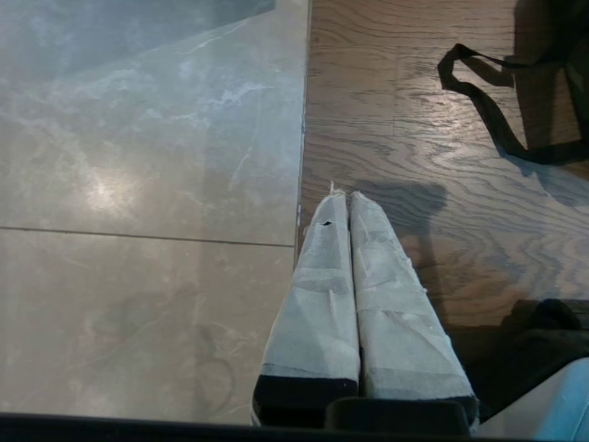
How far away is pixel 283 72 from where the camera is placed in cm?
58.3

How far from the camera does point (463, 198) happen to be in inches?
22.46

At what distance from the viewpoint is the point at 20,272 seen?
0.627 metres

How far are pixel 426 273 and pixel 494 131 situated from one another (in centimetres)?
22.9

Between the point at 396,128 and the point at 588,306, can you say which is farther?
the point at 396,128

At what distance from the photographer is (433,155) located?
1.875ft

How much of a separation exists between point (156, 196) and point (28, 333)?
301mm

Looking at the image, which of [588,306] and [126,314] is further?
[126,314]

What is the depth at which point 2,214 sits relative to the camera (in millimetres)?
626

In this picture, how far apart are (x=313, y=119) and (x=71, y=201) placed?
0.382 metres

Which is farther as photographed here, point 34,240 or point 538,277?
point 34,240

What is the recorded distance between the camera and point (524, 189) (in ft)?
1.848

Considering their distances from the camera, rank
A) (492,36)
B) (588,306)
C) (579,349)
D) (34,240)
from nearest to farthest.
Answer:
(579,349) → (588,306) → (492,36) → (34,240)

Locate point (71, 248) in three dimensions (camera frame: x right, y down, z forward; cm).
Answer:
(-33.3, 4.2, 61.4)

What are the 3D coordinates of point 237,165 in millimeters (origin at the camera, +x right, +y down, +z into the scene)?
(-79, -81, 589)

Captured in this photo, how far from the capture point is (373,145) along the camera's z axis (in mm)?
577

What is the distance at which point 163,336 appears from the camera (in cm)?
60.5

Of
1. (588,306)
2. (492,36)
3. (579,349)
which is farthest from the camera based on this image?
(492,36)

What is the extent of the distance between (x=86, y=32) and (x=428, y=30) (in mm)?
502

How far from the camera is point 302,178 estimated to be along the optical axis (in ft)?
1.924

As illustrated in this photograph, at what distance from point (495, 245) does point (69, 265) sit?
0.638 meters

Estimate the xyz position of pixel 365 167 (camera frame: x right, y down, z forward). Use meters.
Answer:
(0.107, -0.078, 0.579)

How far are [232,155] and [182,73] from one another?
0.141 meters
